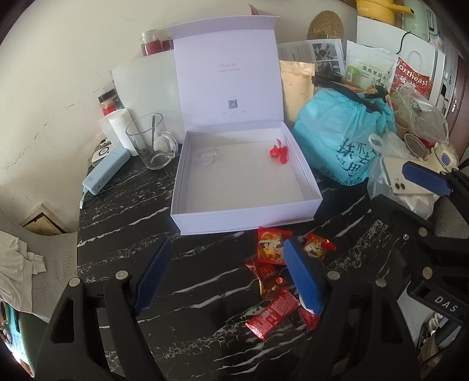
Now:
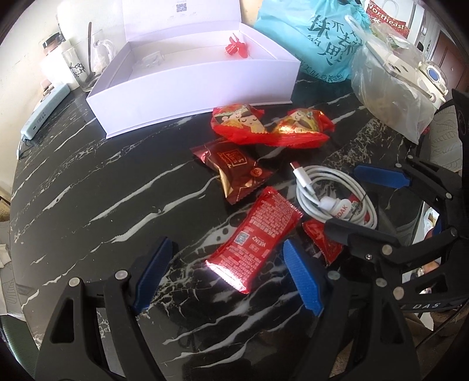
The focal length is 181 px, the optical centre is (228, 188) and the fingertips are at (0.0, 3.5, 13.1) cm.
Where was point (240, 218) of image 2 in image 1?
[266, 303]
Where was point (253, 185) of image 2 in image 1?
[276, 289]
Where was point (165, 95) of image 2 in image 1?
[227, 221]
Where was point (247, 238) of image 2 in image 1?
[268, 314]
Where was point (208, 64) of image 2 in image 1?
[257, 208]
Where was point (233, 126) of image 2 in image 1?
[270, 254]
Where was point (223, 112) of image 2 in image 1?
[265, 239]
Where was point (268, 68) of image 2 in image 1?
[298, 206]
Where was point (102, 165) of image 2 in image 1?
[180, 256]
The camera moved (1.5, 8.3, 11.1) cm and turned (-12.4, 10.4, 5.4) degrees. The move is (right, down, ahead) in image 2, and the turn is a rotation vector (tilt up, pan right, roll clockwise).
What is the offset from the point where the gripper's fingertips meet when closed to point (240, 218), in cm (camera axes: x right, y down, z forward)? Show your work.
Same point in image 1: (266, 303)
Lens distortion: too large to triangulate
Depth ≈ 13.1 cm
Right of the camera = (x - centre x) * depth / focal length = (240 - 228) * 13.1 / 181 = 0.9 cm
Down from the camera = (y - centre y) * depth / focal length = (218 - 188) * 13.1 / 181 = 2.2 cm
From the fingertips = (right, down, depth) - fingertips = (0.9, 2.2, 13.1) - (0.0, 3.5, 13.1) = (0.9, -1.3, 0.0) cm
Between the fingers? maybe
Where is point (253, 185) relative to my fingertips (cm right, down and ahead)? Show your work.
Same point in image 1: (276, 289)
Lens distortion: too large to triangulate
Depth ≈ 12.4 cm
Right of the camera = (x - centre x) * depth / focal length = (253 - 228) * 12.4 / 181 = 1.7 cm
Down from the camera = (y - centre y) * depth / focal length = (185 - 188) * 12.4 / 181 = -0.2 cm
From the fingertips = (right, down, depth) - fingertips = (1.7, -0.2, 12.4) - (0.0, 3.5, 13.1) = (1.7, -3.7, -0.7) cm
Between the fingers? no
